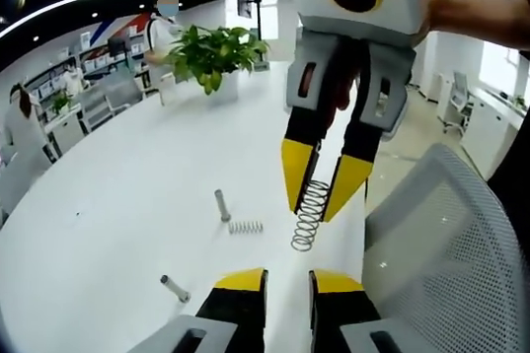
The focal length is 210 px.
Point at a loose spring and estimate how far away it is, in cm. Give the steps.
Location: (245, 228)
Opposite edges: (228, 227), (263, 227)
Span in pixels = 263 - 228 = 35 px
Real span ≈ 5.4 cm
Distance from the camera = focal length * real span / span in pixels = 210 * 5.4 / 35 = 32.4 cm
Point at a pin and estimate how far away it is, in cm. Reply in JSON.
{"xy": [220, 204], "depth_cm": 29.4}
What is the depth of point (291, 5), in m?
4.142
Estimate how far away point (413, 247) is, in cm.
24.4
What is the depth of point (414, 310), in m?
0.198
